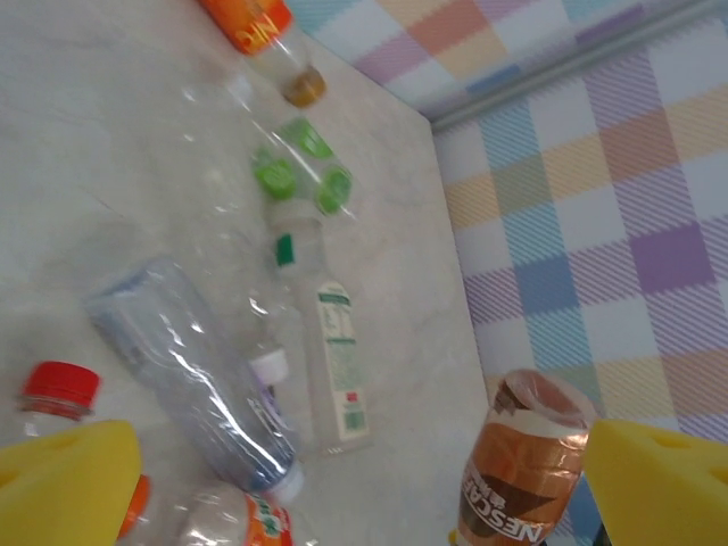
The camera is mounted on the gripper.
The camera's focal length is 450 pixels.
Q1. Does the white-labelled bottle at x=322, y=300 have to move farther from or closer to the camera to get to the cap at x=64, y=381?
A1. closer

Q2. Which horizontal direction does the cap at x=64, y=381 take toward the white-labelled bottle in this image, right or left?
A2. right

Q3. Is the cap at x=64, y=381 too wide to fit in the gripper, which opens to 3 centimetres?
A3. no

